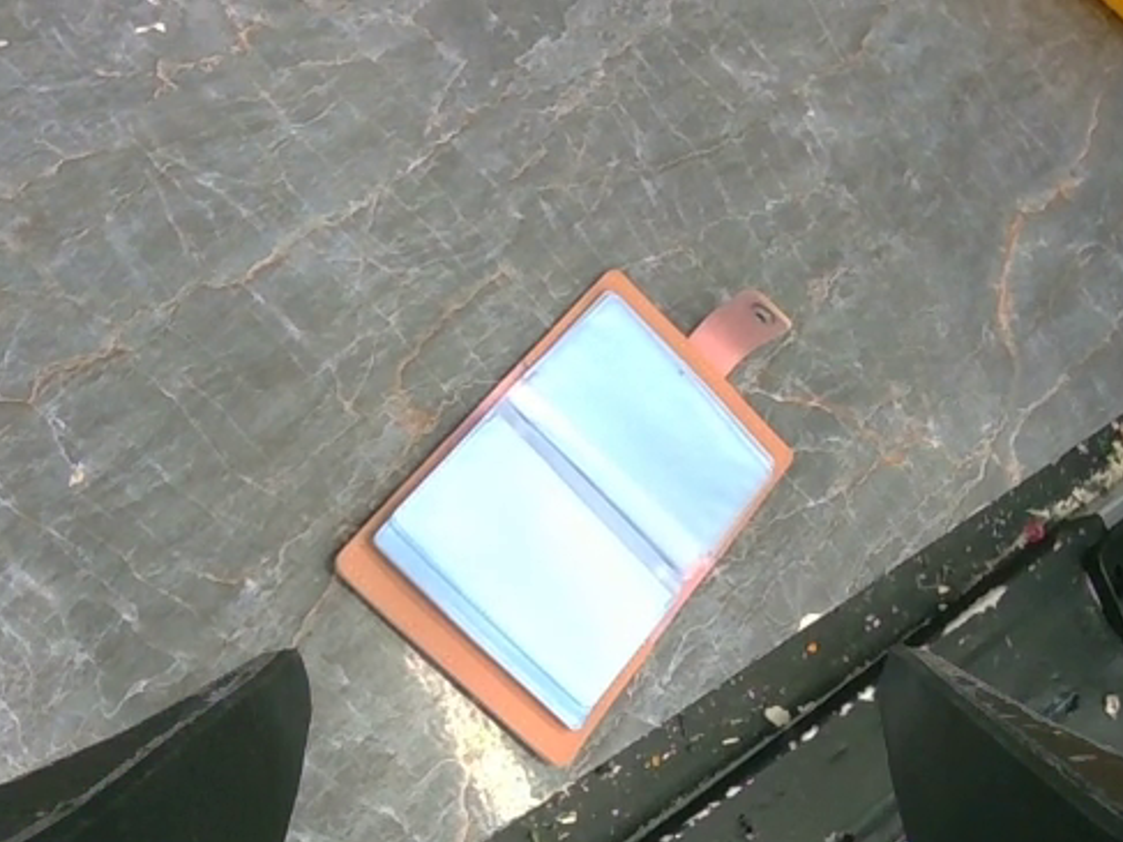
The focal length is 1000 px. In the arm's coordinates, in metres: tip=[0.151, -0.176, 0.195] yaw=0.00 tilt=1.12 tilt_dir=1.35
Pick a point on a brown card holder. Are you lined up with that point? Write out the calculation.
Brown card holder: pixel (743, 324)
Where the gripper would land if lowered vertically: (352, 711)
Gap right in the picture: about 0.138 m
Gap up in the picture: about 0.148 m
Picture right, in the arm's axes = (cos(yaw), sin(yaw)) = (cos(0.00), sin(0.00)) = (1.000, 0.000)
Picture up, in the arm's axes = (-sin(yaw), cos(yaw)) = (0.000, 1.000)
Move = gap right * picture right + gap up * picture up = 0.138 * (1.000, 0.000) + 0.148 * (0.000, 1.000) = (0.138, 0.148) m
New position = tip + move = (0.151, -0.176) + (0.138, 0.148) = (0.289, -0.028) m
Distance to move = sqrt(0.138^2 + 0.148^2) = 0.202 m
Lined up (within 0.02 m)? 0.202 >= 0.02, so no
